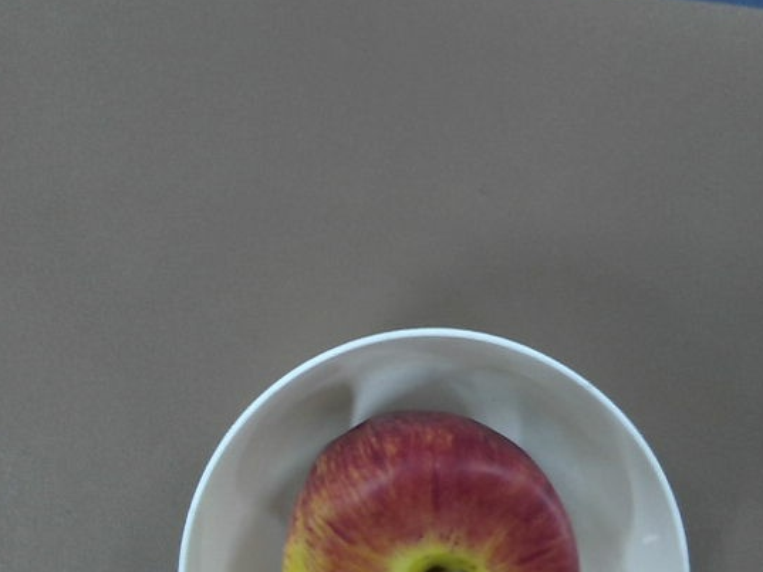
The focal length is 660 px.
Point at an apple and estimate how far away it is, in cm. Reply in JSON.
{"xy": [428, 517], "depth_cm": 15.4}
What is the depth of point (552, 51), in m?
0.205
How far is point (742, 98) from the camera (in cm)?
20.5
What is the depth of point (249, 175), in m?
0.204
